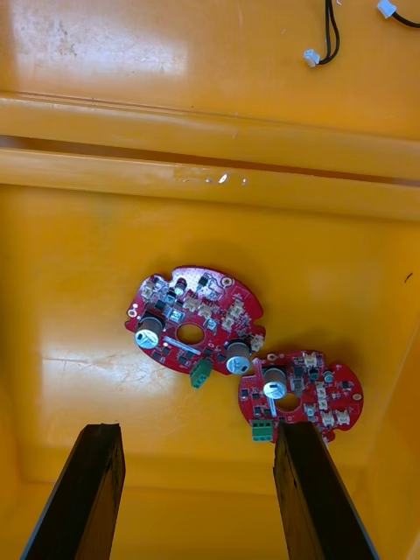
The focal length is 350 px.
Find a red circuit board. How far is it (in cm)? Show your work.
Location: (341, 403)
Endpoints: (238, 396), (362, 396)
Size in the image = 362 - 238 = 124 px
Physical size ≈ 9.1 cm
Distance = focal length · physical size / size in the image = 350 · 9.1 / 124 = 25.7 cm
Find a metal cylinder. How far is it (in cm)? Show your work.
Location: (238, 359)
Endpoints: (238, 342), (238, 374)
Size in the image = 374 - 342 = 32 px
Physical size ≈ 2.1 cm
Distance = focal length · physical size / size in the image = 350 · 2.1 / 32 = 23.0 cm
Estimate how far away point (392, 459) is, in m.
0.264
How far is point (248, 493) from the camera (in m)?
0.310
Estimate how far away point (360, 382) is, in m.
0.264
